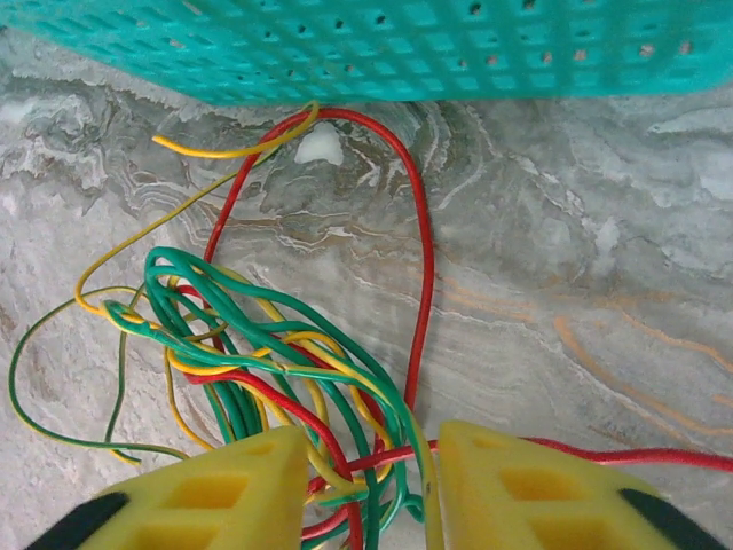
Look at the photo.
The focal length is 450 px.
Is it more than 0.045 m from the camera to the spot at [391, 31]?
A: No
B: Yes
B
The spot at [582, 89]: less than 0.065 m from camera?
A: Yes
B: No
B
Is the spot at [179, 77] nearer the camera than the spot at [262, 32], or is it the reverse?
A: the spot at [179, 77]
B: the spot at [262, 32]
B
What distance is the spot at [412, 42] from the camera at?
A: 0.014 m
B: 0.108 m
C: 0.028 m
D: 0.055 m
B
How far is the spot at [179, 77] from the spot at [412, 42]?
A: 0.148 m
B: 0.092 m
B
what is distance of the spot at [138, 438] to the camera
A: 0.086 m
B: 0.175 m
B
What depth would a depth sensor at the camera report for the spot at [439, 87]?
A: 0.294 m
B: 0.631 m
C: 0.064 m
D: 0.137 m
D
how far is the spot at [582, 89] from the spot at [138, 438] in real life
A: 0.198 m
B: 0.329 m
A
